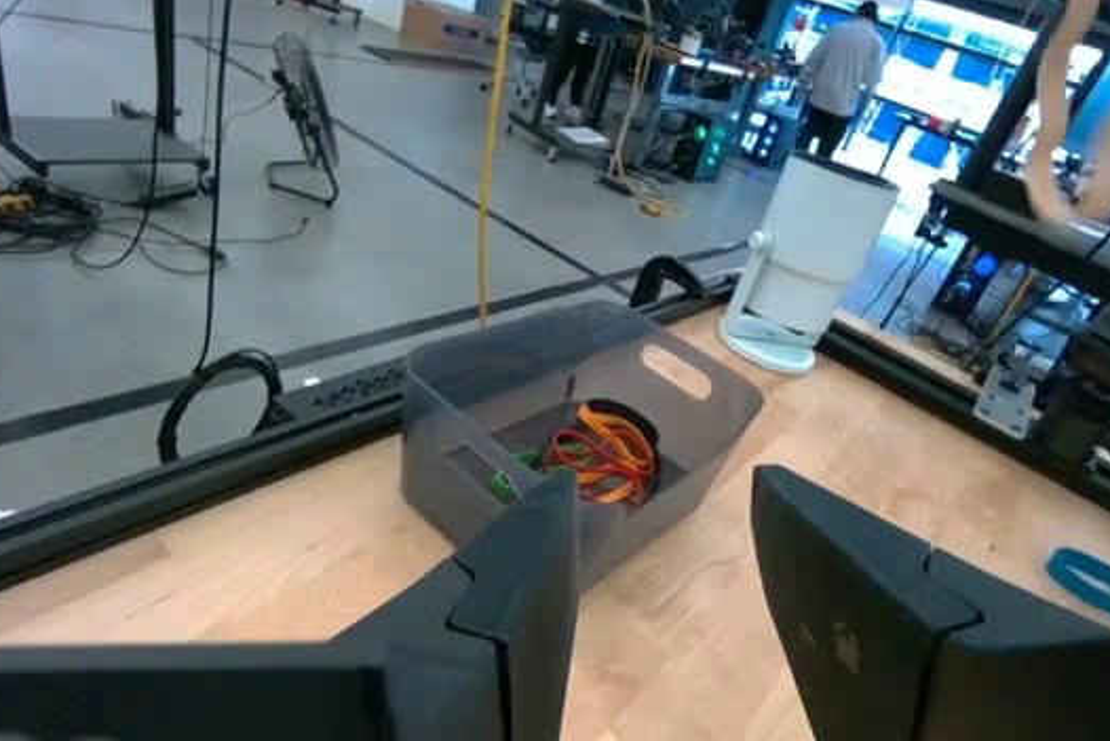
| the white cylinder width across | 0.099 metres |
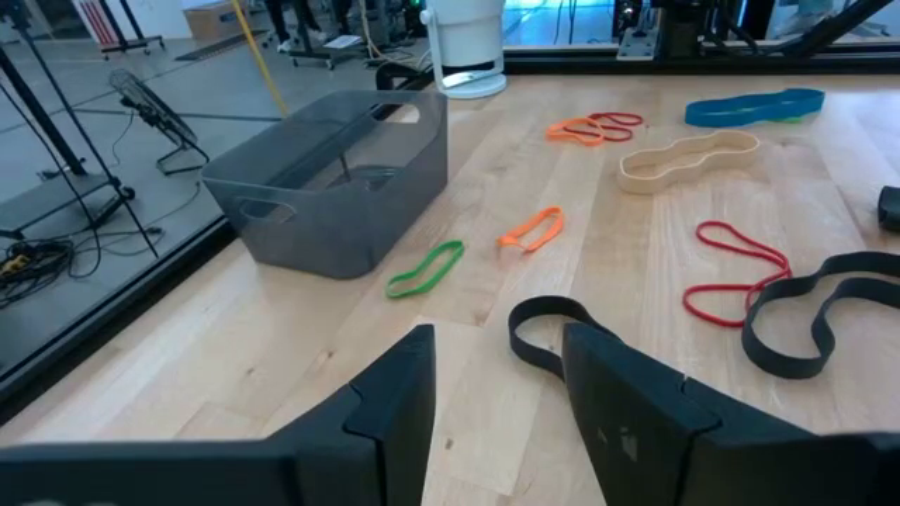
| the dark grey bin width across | 0.197 metres |
